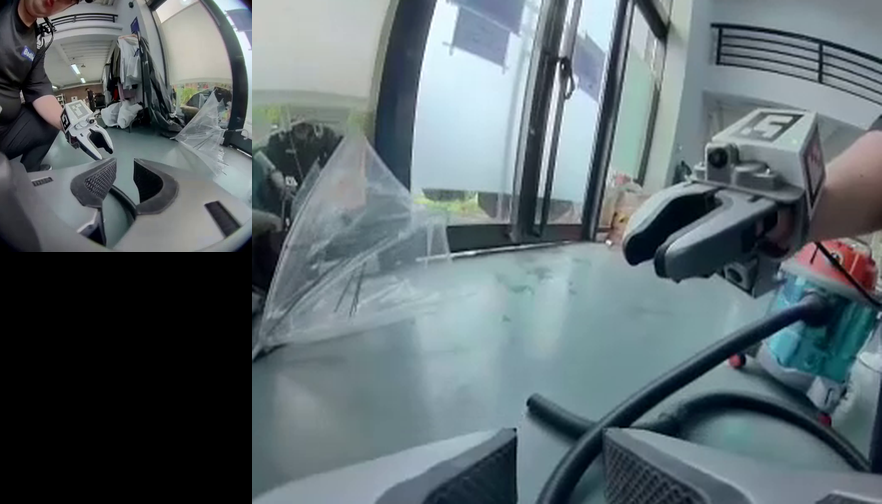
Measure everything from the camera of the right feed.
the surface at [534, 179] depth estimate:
60 inches
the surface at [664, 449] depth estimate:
3 inches
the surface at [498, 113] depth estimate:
50 inches
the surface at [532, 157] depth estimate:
58 inches
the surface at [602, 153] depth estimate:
83 inches
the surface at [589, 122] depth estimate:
77 inches
